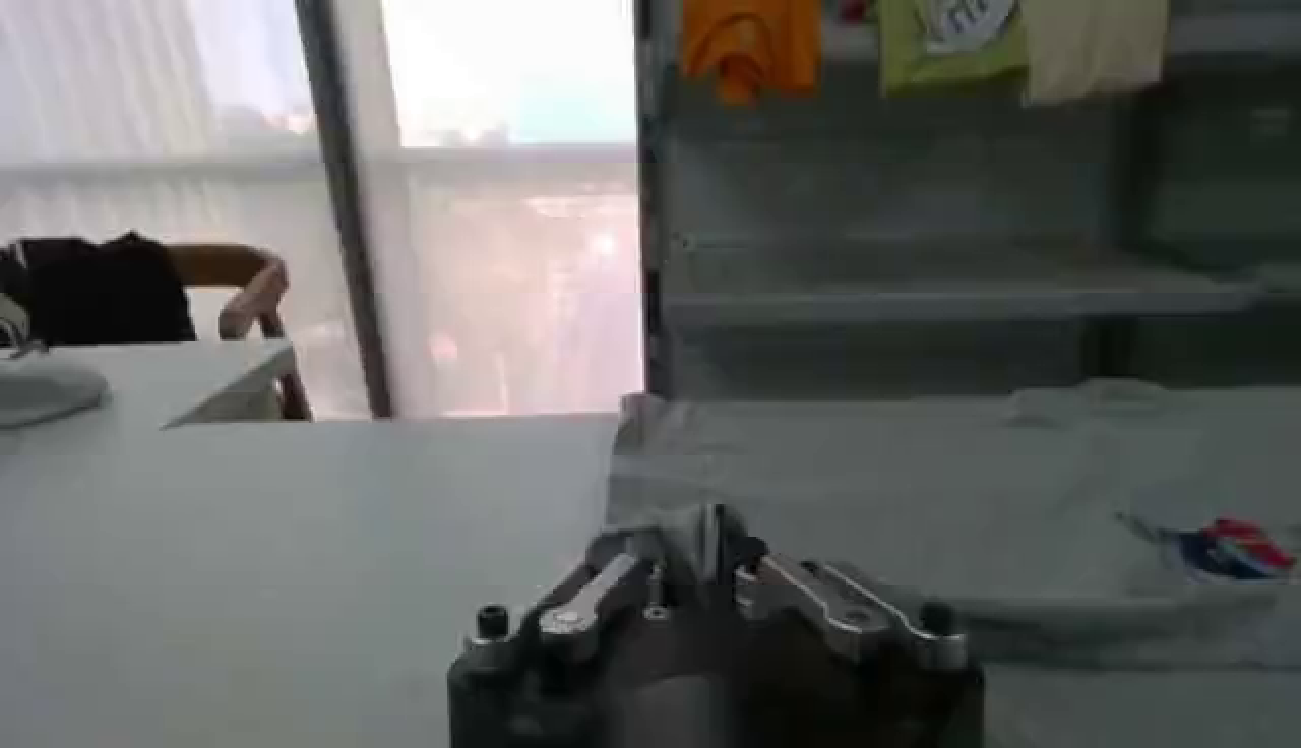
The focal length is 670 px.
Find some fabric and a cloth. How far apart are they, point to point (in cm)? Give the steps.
Fabric: at (950, 39), depth ≈ 87.9 cm
Cloth: at (1094, 43), depth ≈ 88.6 cm
Offset in the image plane ≈ 19.6 cm
Depth offset = 88.6 − 87.9 = 0.7 cm
Total distance = √(offset in the image plane² + depth offset²) = √(19.6² + 0.7²) = 19.6 cm
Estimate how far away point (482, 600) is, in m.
0.297
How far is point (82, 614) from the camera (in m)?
0.297
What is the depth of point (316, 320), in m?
1.686
